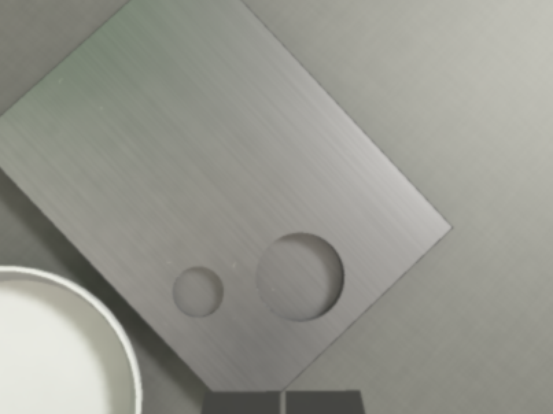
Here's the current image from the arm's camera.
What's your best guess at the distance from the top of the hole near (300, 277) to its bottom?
0.8 centimeters.
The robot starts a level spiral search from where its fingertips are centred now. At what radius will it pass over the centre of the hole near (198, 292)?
2.7 centimeters.
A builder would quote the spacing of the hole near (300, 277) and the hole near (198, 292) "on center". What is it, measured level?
3.4 centimeters.
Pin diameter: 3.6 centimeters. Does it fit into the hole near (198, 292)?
Nope.
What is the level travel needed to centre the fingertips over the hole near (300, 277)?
2.5 centimeters.
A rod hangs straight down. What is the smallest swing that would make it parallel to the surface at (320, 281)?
90 degrees.
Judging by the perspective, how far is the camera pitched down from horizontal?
87 degrees.
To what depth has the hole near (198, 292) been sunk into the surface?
0.5 centimeters.
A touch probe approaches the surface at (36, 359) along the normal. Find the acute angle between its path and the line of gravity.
0 degrees.
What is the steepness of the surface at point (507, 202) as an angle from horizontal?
0 degrees.
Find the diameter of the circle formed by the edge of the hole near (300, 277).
3.0 centimeters.
